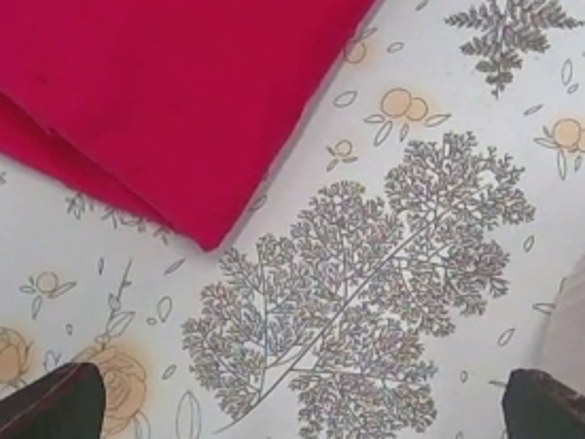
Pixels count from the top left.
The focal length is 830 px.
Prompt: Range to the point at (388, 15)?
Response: It's roughly 30.3 centimetres from the lens.

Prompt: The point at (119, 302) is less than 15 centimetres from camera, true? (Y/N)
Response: N

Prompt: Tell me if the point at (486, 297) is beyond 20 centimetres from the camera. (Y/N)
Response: Y

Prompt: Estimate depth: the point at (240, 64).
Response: Estimated at 28.4 centimetres.

